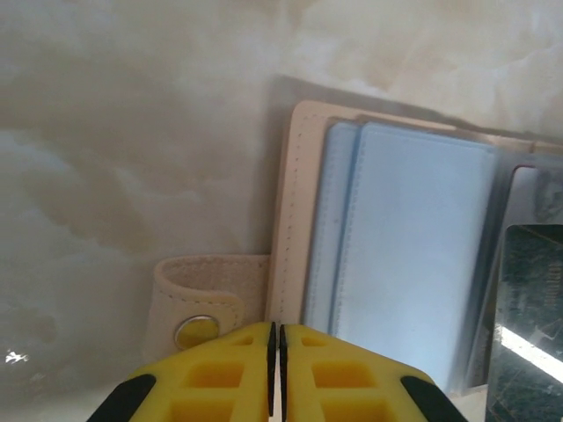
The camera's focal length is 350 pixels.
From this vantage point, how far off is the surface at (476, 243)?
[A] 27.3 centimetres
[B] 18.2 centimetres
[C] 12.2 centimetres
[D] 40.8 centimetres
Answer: [C]
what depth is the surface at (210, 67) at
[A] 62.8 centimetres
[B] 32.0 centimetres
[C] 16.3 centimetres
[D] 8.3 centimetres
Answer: [D]
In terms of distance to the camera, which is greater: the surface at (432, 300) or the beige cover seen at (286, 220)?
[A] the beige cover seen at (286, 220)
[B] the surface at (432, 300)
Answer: [B]
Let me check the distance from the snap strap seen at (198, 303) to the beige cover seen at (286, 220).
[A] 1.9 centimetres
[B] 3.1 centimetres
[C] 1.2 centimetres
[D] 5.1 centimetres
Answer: [B]
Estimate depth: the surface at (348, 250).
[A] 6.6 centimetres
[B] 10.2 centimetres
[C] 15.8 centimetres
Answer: [B]
